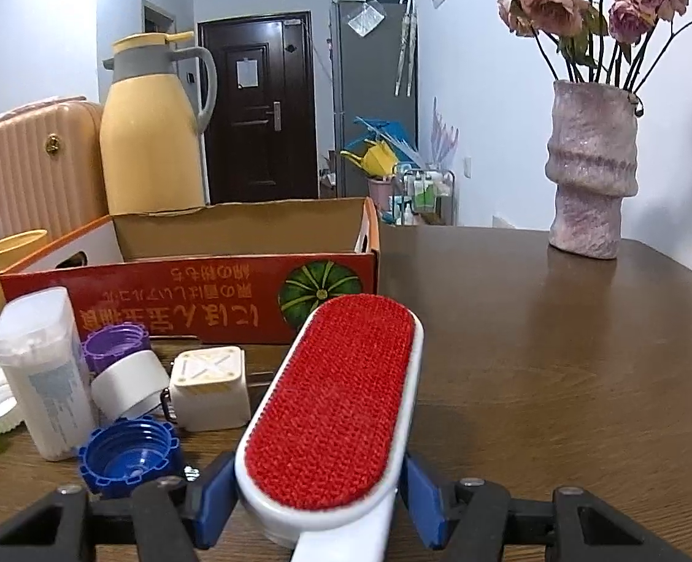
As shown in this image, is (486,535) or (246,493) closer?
(486,535)

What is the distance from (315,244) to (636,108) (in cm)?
46.5

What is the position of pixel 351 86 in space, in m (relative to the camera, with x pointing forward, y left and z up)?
(2.878, -0.052, 1.319)

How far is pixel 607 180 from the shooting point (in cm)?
51.2

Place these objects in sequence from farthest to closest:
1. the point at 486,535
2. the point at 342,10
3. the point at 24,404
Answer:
the point at 342,10
the point at 24,404
the point at 486,535

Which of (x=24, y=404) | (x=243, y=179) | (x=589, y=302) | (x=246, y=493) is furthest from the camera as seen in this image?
(x=243, y=179)

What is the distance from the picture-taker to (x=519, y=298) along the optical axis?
1.377 feet

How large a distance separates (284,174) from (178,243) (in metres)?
4.244

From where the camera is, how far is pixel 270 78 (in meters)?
4.338

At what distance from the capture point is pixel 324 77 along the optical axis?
4.329m

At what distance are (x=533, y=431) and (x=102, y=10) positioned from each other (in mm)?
3209

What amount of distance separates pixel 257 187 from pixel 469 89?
3235 millimetres

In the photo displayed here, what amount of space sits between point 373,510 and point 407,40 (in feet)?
10.356

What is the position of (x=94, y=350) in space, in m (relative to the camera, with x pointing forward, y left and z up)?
(0.301, 0.187, -0.047)

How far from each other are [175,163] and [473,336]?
43.0 cm

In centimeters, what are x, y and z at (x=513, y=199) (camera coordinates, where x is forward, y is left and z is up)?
(138.7, -53.6, 27.4)

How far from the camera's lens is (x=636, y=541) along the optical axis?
61 millimetres

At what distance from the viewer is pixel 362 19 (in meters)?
2.701

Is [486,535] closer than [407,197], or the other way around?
[486,535]

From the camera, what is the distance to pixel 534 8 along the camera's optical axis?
378 mm

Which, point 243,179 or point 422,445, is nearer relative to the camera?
point 422,445

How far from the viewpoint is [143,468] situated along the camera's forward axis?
0.199 meters

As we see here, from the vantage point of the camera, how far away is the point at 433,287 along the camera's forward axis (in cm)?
44.7
